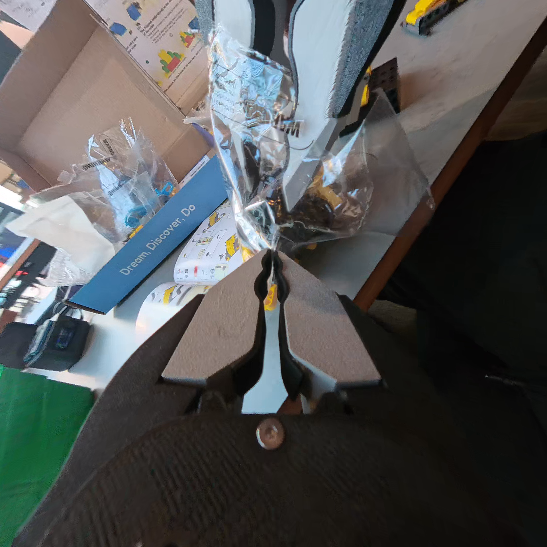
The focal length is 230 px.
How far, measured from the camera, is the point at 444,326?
249 mm

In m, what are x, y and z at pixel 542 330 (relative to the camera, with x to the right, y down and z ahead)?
(0.203, 0.043, 0.173)

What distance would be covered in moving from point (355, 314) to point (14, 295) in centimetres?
218.8

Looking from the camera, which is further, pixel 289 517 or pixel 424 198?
pixel 424 198

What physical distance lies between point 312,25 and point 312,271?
0.14 meters

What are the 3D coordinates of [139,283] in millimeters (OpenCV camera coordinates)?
(-220, 16, 375)

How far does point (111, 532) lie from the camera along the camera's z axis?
0.124 ft

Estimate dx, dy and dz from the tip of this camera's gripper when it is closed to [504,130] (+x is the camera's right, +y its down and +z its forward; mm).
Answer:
(869, -524, 710)

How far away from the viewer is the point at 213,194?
33.1cm

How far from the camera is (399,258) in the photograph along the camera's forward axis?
18.1 cm

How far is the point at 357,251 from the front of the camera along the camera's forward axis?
0.18 metres

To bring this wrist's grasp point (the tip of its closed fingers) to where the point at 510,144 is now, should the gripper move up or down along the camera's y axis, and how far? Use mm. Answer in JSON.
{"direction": "up", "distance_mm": 117}

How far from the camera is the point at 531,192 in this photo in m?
0.20

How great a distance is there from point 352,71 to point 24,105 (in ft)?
2.16

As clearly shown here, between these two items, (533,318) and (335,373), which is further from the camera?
(533,318)

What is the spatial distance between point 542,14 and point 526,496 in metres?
0.36

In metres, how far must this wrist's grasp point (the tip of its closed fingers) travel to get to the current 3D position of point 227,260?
0.11

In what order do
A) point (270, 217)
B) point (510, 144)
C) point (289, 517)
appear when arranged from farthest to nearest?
point (510, 144) > point (270, 217) > point (289, 517)

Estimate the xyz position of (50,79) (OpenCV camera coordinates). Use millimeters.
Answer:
(-419, -366, 432)

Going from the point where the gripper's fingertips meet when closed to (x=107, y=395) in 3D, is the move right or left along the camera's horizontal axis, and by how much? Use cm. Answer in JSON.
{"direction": "left", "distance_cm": 4.3}

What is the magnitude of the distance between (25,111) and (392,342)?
720 mm

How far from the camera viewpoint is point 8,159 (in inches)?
17.43

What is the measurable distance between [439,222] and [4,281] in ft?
6.97

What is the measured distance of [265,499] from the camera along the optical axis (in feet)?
0.14

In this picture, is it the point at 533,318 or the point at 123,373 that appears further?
the point at 533,318

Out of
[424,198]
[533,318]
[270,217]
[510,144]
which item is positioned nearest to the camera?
[270,217]

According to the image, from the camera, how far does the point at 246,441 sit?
0.159 ft
